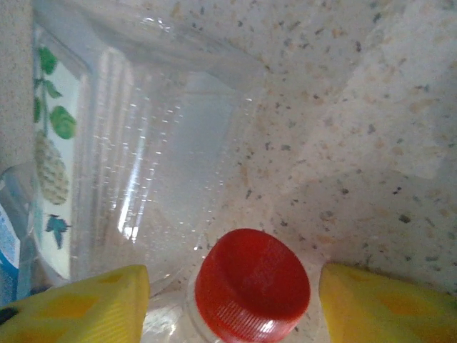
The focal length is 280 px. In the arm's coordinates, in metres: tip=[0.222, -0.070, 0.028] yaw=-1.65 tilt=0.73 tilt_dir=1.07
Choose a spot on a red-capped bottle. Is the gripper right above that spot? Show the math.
Red-capped bottle: pixel (251, 285)
Spot straight below the gripper: (233, 278)
Offset right in the image ≈ 0.013 m
Offset up in the image ≈ 0.007 m (as if seen from straight overhead; perspective puts the point's pixel below the landing spot)
Image right, in the arm's axes = (cos(yaw), sin(yaw)) = (cos(-1.65), sin(-1.65)) = (-0.079, -0.997)
Image up, in the arm's axes = (-sin(yaw), cos(yaw)) = (0.997, -0.079)
Move = offset right · image right + offset up · image up = 0.013 · (-0.079, -0.997) + 0.007 · (0.997, -0.079) = (0.006, -0.014) m
Target = tip + move = (0.222, -0.070) + (0.006, -0.014) = (0.228, -0.084) m
Distance to move = √(0.006² + (-0.014)²) = 0.015 m
Lined up (within 0.02 m)? 0.015 < 0.02, so yes
